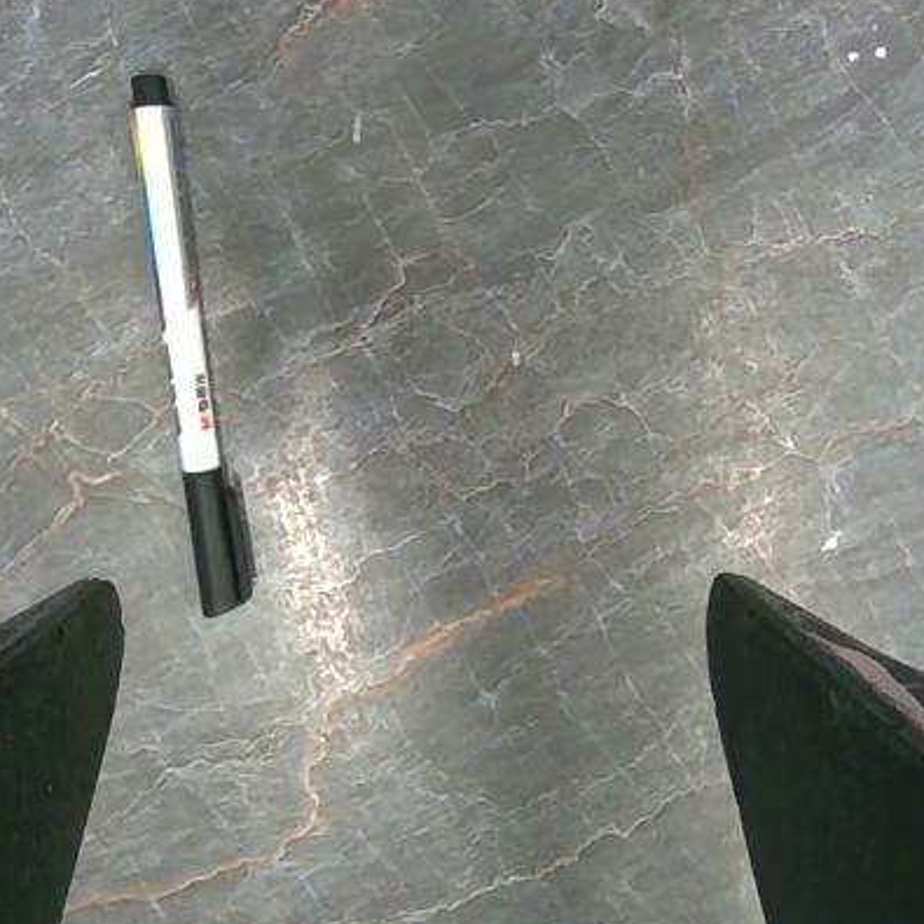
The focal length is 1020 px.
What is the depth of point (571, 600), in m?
0.291
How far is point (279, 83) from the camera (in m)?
0.255
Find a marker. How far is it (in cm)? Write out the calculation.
Pixel: (218, 522)
Endpoints: (148, 76), (230, 608)
Span in pixels = √((230 - 148)² + (608 - 76)²) = 538 px
Real span ≈ 13.9 cm
Depth = focal length · real span / span in pixels = 1020 · 13.9 / 538 = 26.4 cm
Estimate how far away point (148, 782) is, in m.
0.299
